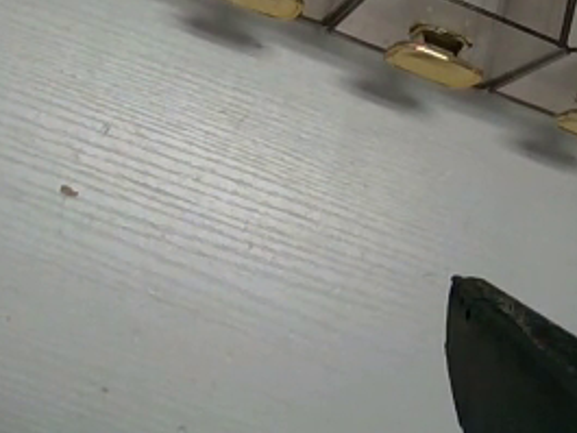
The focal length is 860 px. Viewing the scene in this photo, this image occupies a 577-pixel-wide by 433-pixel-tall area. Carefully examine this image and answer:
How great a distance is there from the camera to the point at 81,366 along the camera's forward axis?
332mm

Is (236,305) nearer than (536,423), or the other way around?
(536,423)

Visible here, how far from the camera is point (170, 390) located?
1.117 feet

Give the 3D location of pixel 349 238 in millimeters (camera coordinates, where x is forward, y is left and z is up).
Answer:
(368, -26, -9)

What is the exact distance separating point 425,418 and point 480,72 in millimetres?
146

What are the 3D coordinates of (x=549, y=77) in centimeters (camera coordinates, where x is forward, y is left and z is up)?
(35.8, -10.7, 5.7)

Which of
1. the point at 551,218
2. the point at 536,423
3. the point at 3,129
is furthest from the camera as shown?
the point at 551,218

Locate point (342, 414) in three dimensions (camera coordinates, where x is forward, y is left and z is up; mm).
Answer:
(359, -22, -82)

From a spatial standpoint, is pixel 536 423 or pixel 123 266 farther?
pixel 123 266

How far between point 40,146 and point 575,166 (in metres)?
0.241

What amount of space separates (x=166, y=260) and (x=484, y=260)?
0.141m

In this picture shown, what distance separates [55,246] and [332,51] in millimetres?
145

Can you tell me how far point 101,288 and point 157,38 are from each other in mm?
106

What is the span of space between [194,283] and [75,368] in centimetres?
5.8

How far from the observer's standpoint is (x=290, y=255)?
360 mm

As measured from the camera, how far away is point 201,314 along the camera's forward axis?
1.138 ft

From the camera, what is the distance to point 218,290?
0.350m

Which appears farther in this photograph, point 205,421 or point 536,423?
point 205,421

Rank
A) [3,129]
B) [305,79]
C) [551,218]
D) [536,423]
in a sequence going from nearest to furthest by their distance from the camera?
1. [536,423]
2. [3,129]
3. [305,79]
4. [551,218]

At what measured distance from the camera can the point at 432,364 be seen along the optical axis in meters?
0.372

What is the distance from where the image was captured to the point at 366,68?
37.8cm

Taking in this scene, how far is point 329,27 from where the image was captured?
1.200ft

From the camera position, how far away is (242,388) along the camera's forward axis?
1.143 ft
